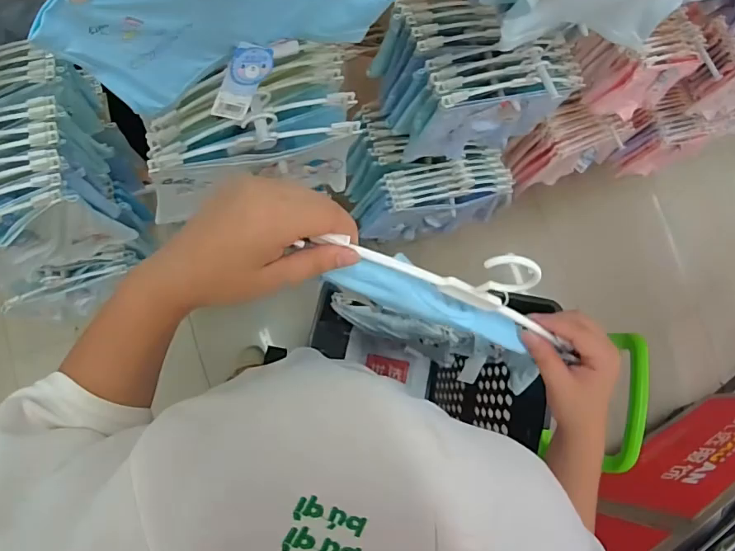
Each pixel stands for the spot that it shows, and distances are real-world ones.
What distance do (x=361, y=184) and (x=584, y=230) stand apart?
1044 millimetres

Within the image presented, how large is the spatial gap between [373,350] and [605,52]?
1000 millimetres

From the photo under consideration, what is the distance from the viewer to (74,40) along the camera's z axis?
0.902ft

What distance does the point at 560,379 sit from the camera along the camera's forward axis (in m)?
0.378

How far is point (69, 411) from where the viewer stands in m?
0.294

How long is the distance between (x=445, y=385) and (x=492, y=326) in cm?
99.5

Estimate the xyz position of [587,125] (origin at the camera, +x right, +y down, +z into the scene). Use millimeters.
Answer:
(557, -374, 1156)

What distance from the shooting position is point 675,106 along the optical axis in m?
1.195

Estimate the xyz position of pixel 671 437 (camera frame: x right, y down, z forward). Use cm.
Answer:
(103.1, 58.0, 145.2)

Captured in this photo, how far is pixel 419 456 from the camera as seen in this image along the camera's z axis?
10.36 inches

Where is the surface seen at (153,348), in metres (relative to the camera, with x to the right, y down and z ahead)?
(-0.144, 0.051, 0.318)

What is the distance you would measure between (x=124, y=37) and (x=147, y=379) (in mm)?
246

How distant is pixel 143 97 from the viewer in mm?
359

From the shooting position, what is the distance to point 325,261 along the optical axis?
30.3 cm

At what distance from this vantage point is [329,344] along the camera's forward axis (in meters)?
1.440

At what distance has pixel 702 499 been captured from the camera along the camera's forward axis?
0.927m

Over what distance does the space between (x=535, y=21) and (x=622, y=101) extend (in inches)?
22.17
